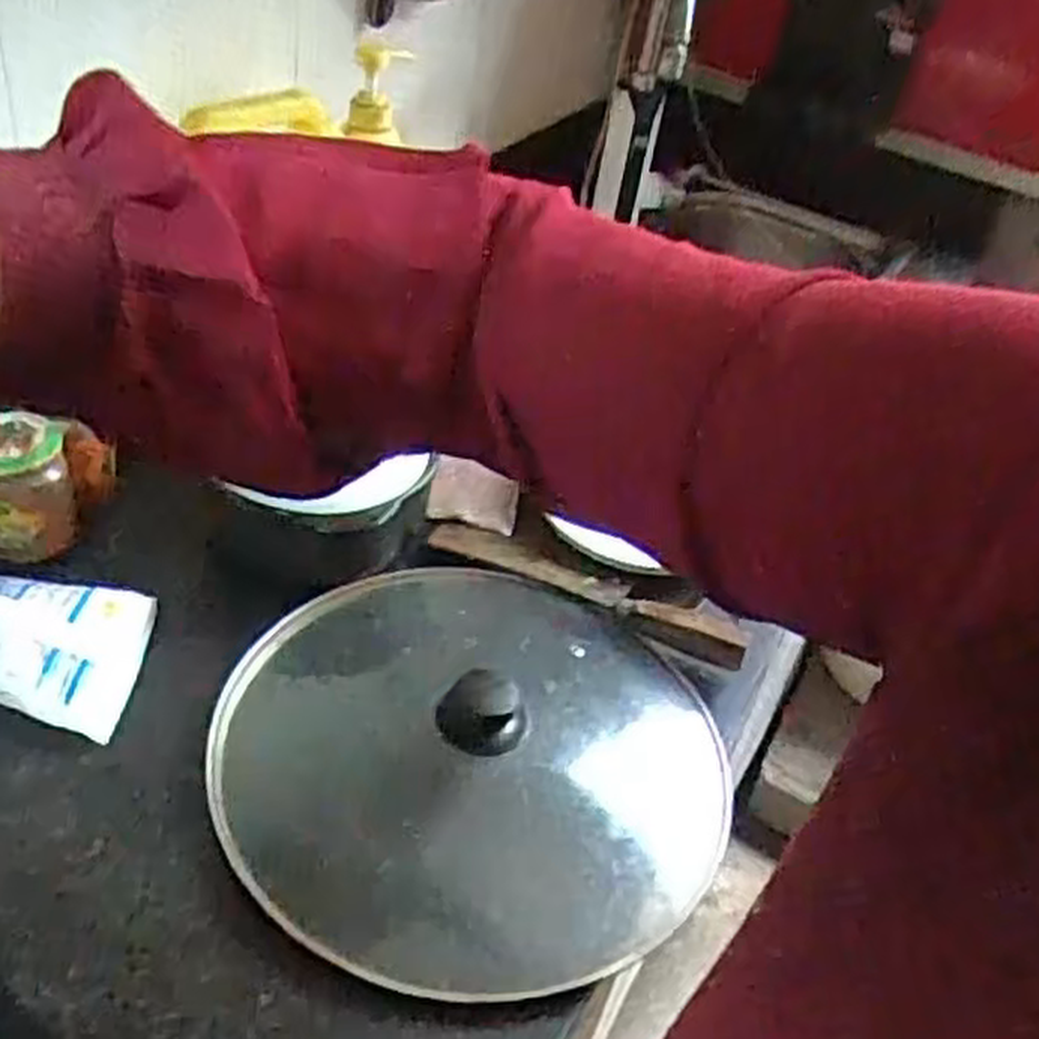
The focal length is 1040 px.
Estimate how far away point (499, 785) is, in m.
0.656
